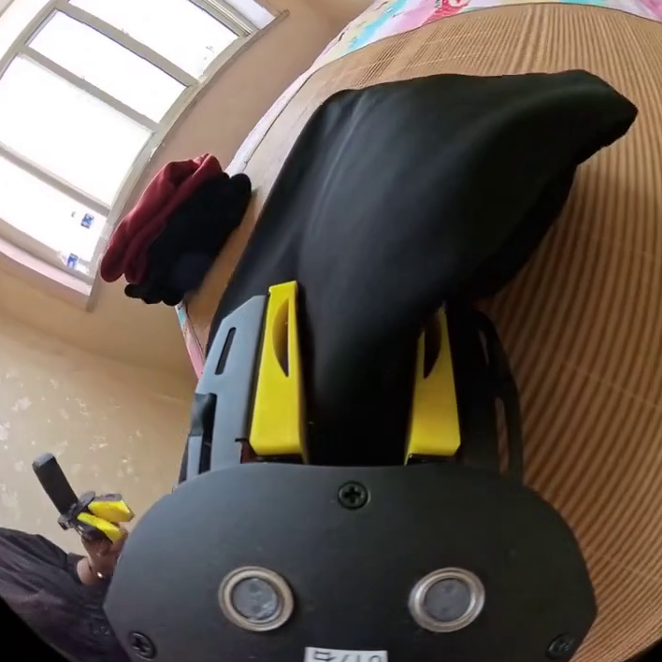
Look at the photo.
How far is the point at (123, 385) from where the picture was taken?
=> approximately 1.050 m
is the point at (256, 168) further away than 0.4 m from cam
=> yes
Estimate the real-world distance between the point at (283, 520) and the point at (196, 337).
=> approximately 0.446 m
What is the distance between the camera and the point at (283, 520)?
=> approximately 0.046 m
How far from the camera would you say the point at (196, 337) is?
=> approximately 0.431 m
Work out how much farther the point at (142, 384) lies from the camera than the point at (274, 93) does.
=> approximately 0.237 m
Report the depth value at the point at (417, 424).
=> approximately 0.067 m
